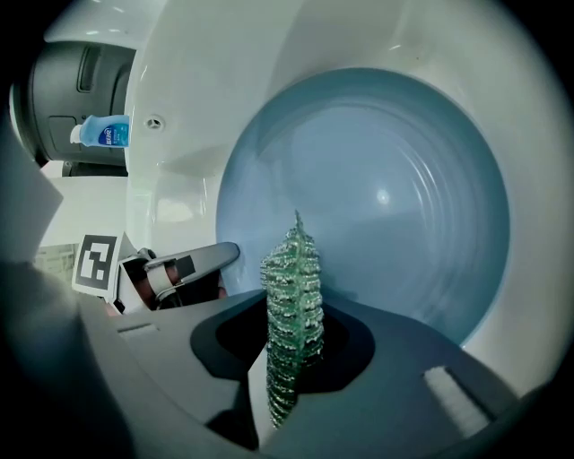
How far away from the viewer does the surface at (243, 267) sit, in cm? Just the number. 17.4
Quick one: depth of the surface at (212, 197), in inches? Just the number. 8.2
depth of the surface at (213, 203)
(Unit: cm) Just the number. 20.9
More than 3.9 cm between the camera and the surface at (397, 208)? Yes.
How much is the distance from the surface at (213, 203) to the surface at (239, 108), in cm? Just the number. 14.9
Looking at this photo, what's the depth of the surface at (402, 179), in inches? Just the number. 2.9
